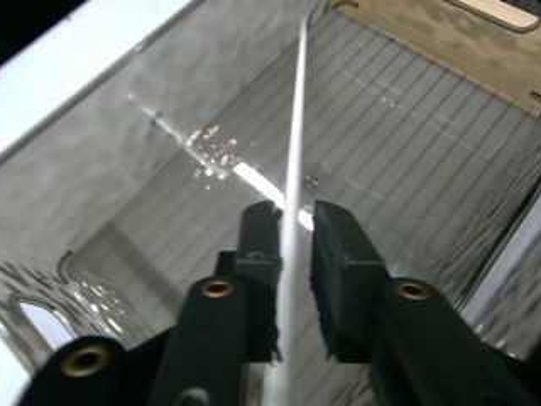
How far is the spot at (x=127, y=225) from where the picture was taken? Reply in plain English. 20.3 cm from the camera.
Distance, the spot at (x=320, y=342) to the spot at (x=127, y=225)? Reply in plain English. 12.0 cm
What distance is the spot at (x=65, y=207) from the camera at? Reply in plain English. Its depth is about 17.5 cm.
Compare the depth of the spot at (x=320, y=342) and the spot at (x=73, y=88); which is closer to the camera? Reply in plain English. The spot at (x=320, y=342) is closest.
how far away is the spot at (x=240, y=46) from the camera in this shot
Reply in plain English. About 20.7 cm from the camera.
